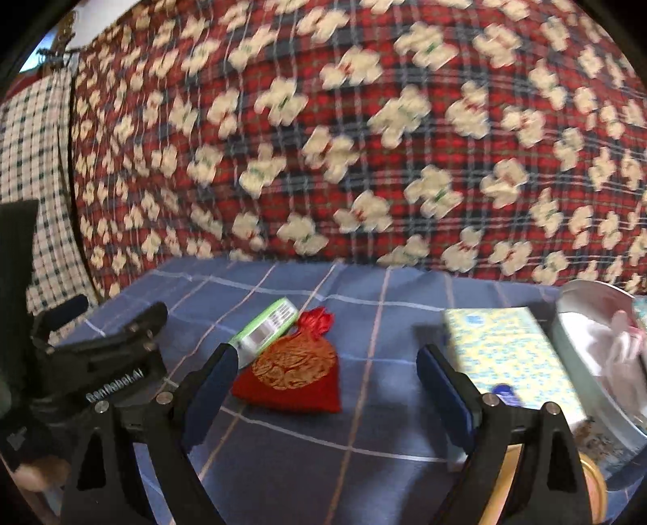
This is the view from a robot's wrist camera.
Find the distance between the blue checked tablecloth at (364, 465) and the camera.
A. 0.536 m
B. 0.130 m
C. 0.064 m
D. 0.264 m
B
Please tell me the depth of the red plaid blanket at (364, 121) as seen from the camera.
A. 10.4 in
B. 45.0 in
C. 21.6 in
A
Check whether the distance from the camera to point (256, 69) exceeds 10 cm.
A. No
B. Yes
B
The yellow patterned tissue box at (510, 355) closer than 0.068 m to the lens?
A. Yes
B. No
B
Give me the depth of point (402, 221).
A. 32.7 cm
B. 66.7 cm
A
